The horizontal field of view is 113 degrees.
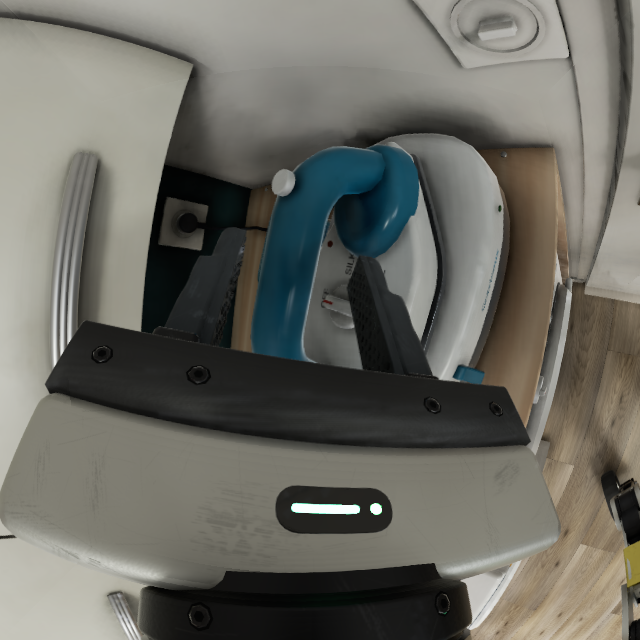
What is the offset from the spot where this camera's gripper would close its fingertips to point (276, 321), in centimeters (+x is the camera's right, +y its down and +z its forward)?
(-1.6, 2.9, 3.7)

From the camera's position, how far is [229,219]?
0.588m

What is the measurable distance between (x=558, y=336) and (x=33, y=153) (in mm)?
769

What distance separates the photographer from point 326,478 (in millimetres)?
48

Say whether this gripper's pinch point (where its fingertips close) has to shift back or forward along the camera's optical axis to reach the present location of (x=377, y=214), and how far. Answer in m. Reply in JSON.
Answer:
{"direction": "forward", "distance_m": 0.062}

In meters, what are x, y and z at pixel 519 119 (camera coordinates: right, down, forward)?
(0.185, -0.186, 0.220)

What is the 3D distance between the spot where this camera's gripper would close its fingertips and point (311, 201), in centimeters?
4.6

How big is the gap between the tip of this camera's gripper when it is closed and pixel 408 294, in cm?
9.7

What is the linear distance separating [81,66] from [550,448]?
1552 mm

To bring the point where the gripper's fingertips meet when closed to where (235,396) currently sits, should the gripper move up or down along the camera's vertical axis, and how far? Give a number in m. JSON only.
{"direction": "down", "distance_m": 0.042}

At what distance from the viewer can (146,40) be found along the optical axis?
16.2 cm

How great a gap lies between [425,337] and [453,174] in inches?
5.39

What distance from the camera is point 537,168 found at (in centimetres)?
25.3

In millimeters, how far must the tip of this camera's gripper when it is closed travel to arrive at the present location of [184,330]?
79

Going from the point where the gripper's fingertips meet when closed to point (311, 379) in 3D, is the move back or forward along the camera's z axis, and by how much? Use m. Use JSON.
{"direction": "back", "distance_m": 0.084}

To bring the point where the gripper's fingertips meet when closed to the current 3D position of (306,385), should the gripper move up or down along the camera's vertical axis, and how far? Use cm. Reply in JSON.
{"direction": "down", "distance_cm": 4.1}

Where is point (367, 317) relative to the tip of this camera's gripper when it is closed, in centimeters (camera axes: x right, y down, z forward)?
(2.8, 2.7, -2.6)

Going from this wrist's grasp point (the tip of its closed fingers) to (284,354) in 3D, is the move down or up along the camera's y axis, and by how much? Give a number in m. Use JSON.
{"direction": "down", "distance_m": 0.049}

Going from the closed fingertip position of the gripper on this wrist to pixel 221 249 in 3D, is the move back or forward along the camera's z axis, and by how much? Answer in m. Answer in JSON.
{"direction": "back", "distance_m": 0.030}

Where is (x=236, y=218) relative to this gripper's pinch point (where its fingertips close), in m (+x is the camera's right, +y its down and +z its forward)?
(-0.154, -0.171, 0.449)
